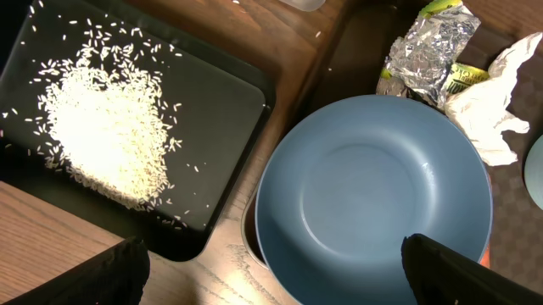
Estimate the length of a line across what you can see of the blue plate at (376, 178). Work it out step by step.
Physical size ≈ 19.8 cm
Edge pixels: (257, 200), (491, 200)
Size in the image = 491 - 257 = 234 px
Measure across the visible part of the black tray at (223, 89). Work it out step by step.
Physical size ≈ 20.8 cm
Edge pixels: (66, 210), (156, 20)
Size in the image = √((156 - 66)² + (210 - 20)²) = 210 px
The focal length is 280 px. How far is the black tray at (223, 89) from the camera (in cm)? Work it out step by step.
Depth = focal length × physical size / size in the image = 280 × 20.8 / 210 = 27.7 cm
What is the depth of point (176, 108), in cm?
27.4
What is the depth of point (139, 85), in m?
0.271
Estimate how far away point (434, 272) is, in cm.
7.9
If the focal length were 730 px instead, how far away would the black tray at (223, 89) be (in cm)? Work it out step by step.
Depth = focal length × physical size / size in the image = 730 × 20.8 / 210 = 72.3 cm
